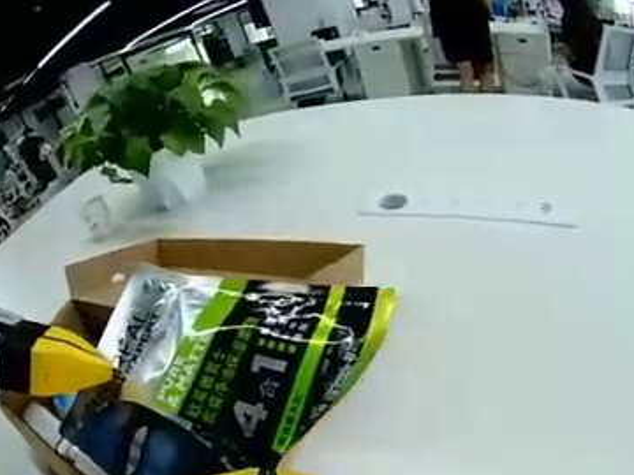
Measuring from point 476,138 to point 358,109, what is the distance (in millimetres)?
408

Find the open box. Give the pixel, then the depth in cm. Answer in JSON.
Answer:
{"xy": [213, 263], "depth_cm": 44.4}

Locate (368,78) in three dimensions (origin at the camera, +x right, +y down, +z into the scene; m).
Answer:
(0.473, -1.371, 2.977)

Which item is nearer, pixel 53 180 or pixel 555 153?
pixel 555 153

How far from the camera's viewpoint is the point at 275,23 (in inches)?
195.41

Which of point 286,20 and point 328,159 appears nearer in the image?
point 328,159

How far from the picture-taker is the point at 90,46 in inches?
197.44

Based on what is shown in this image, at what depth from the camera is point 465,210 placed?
18.02 inches

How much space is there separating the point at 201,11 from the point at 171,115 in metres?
5.958

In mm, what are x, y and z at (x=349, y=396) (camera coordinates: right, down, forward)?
(29, 127, 281)

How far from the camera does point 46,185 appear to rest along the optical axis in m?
4.560

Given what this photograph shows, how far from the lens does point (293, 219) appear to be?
55.0cm

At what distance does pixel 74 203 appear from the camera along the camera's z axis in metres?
1.168

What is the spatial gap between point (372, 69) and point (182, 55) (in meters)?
4.067

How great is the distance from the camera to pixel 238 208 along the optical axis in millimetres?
636

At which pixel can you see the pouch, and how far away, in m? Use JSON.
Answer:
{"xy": [252, 354], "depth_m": 0.145}

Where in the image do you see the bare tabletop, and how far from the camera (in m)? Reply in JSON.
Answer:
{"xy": [566, 372], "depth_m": 0.240}

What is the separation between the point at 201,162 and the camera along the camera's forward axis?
962 millimetres

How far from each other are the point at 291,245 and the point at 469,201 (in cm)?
25.4

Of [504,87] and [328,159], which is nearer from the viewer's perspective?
[328,159]
